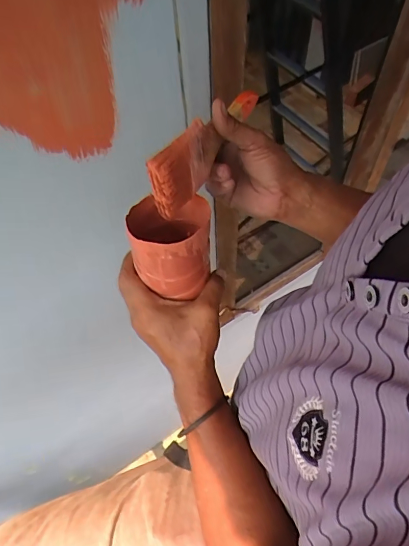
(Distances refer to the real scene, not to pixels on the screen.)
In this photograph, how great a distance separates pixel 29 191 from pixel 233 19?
0.35 meters

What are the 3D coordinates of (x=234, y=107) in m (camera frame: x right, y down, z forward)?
(0.033, -0.182, 0.451)

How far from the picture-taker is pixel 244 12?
54.9 centimetres

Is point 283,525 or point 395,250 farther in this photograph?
point 283,525

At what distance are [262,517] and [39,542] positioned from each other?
331 millimetres

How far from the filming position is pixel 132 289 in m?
0.41

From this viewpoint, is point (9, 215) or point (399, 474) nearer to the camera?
point (399, 474)

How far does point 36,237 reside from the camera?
25.80 inches

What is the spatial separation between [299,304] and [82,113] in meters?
0.52

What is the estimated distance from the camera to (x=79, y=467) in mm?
1455

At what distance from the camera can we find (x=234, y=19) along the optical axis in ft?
1.75

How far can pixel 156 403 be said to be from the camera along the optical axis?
1.51 m

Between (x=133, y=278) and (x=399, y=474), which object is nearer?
(x=399, y=474)

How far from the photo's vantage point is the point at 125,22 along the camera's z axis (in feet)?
1.42

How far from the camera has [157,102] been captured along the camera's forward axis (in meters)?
0.58

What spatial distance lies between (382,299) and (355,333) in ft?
0.08

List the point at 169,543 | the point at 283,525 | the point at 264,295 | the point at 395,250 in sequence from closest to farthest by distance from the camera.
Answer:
the point at 395,250
the point at 283,525
the point at 169,543
the point at 264,295

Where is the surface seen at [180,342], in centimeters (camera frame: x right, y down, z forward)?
(-2.5, 7.1, 41.4)

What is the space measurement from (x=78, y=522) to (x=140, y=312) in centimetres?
31.3

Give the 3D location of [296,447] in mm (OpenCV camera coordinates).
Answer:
(57, 109, 254)

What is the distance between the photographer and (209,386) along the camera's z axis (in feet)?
1.35

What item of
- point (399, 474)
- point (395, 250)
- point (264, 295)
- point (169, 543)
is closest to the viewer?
point (399, 474)

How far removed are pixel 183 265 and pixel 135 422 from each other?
1295mm
